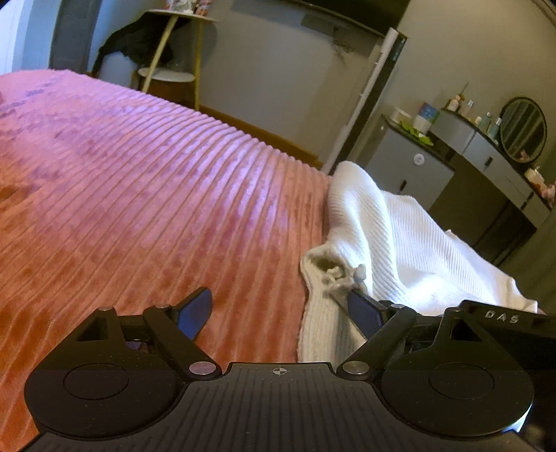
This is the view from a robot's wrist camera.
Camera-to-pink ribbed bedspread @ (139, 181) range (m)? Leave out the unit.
0.199
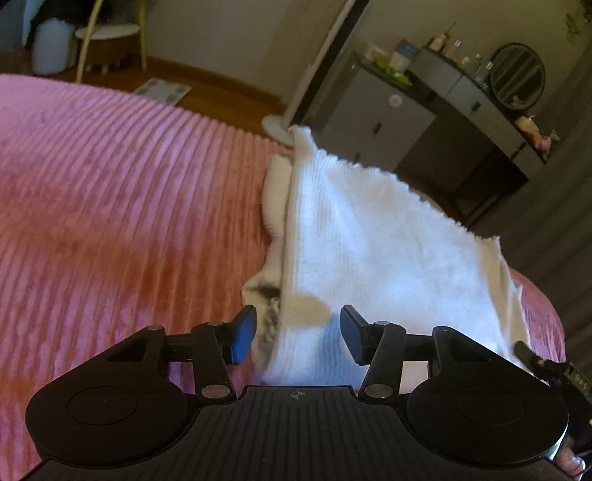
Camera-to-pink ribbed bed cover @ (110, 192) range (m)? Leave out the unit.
0.183
